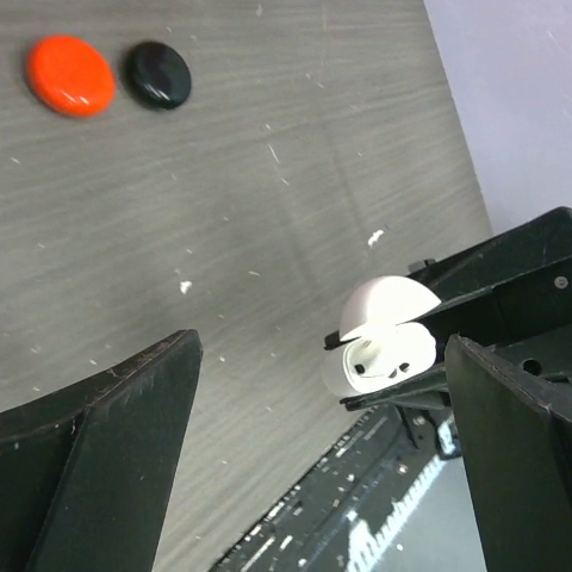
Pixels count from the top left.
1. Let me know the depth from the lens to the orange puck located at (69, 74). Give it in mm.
About 287 mm.
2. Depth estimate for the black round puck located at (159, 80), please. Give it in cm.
About 33.0 cm.
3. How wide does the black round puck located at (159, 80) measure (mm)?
About 46 mm.
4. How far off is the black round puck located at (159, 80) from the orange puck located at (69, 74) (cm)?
About 6.1 cm.
